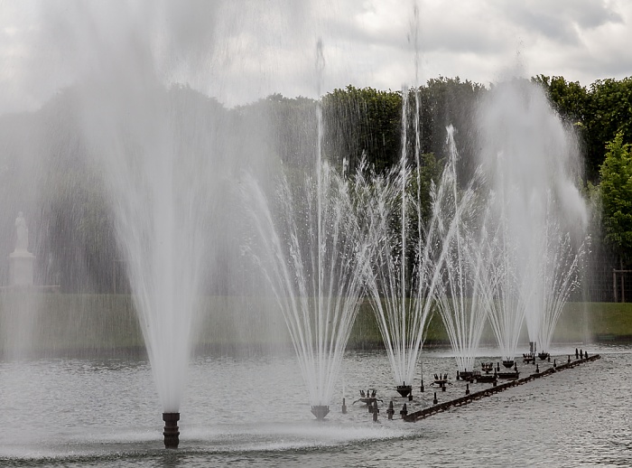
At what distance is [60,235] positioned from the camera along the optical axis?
62.0 m

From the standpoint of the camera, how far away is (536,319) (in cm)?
4122

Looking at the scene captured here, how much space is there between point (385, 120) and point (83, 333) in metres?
38.3

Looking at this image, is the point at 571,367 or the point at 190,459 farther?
the point at 571,367

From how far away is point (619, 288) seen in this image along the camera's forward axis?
66.0m

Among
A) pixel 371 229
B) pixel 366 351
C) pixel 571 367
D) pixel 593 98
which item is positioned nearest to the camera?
pixel 571 367

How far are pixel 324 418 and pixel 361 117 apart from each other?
59.9m

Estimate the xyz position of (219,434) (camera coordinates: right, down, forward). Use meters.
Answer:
(-1.66, 3.44, 17.78)

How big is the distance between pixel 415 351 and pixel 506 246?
67.6ft

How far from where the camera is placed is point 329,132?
78750 millimetres

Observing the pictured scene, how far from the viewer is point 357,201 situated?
5494cm

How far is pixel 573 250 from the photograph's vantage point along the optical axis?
60.2 m

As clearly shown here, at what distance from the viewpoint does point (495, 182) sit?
5028cm

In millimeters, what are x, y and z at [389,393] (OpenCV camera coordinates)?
(1700, 3681, 23859)

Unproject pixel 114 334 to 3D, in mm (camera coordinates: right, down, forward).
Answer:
(-8822, 4401, 45156)

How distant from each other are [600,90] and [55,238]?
41585 mm

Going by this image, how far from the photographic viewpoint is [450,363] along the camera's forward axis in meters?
34.3

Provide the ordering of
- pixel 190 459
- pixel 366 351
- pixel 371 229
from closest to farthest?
pixel 190 459 < pixel 366 351 < pixel 371 229

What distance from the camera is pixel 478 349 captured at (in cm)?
4447

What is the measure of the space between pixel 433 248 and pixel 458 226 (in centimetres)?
985

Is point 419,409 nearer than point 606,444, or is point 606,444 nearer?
point 606,444

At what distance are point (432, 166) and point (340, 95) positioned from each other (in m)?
14.0

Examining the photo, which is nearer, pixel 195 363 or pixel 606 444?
pixel 606 444
